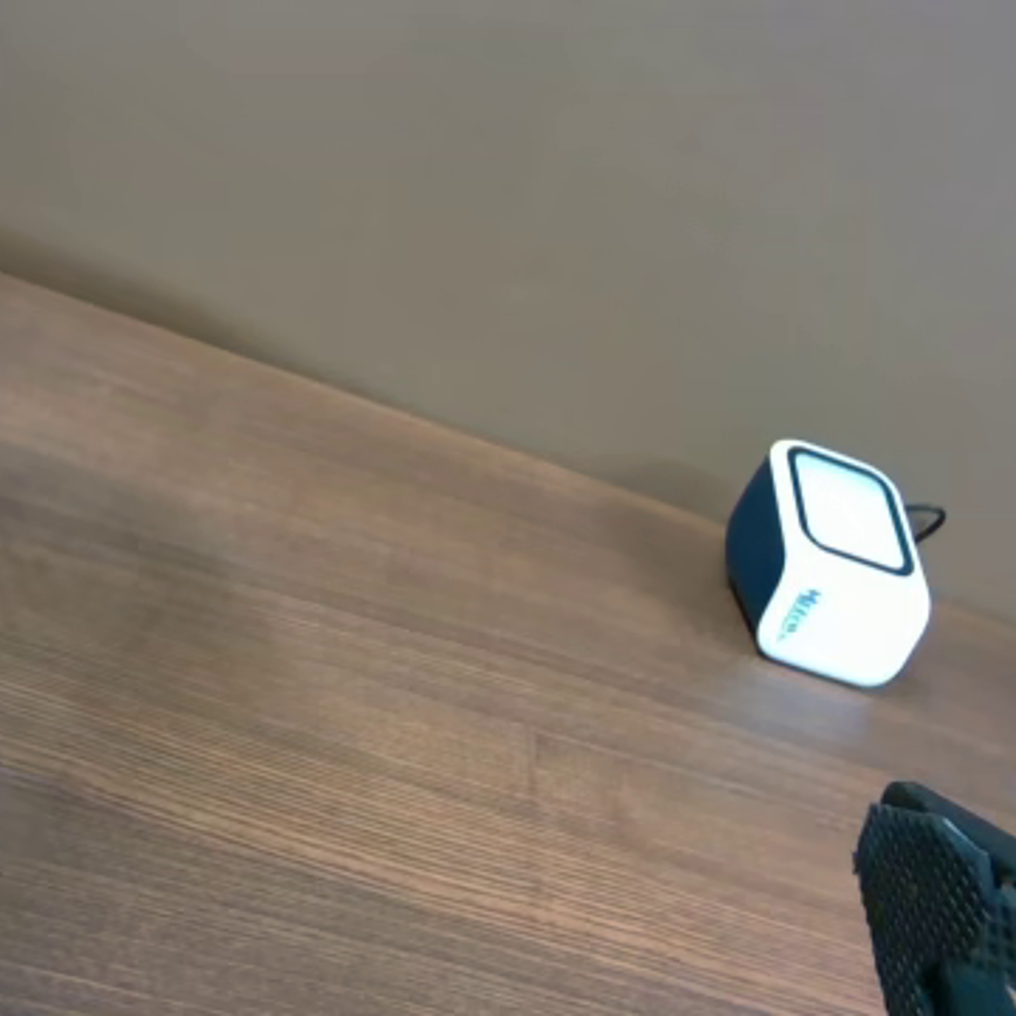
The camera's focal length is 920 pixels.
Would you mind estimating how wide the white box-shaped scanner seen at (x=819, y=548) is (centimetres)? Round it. 12 cm
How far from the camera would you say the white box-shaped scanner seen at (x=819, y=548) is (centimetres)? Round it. 49 cm
